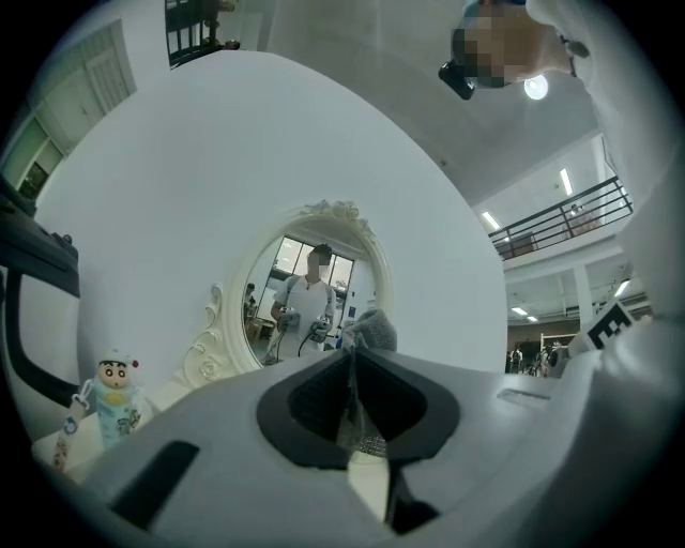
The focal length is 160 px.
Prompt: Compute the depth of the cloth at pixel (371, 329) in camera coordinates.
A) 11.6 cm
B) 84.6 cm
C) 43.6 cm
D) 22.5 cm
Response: A

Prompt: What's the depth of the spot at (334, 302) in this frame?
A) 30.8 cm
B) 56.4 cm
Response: B

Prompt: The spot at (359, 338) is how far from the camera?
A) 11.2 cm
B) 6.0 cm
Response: A

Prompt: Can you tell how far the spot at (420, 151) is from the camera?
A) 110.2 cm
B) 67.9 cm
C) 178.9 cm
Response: A

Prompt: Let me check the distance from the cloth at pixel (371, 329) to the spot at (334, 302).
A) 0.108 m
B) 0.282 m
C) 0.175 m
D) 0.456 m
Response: D

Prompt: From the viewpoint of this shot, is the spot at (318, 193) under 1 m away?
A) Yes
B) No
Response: A

